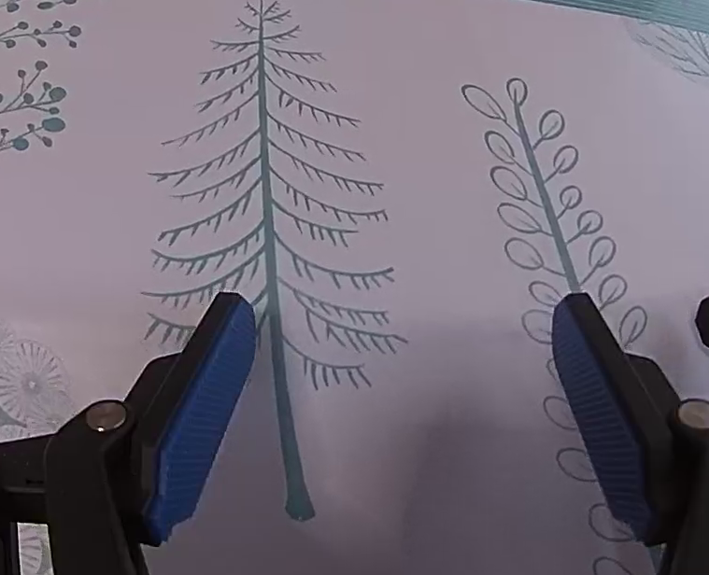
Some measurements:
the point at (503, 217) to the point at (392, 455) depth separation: 0.032 meters
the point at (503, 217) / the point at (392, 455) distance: 0.076 meters
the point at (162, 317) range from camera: 0.133 meters
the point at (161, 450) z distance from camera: 0.079 meters
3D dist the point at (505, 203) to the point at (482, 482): 0.081 meters
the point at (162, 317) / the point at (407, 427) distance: 0.063 meters
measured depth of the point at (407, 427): 0.133 meters
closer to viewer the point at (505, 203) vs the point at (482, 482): the point at (482, 482)
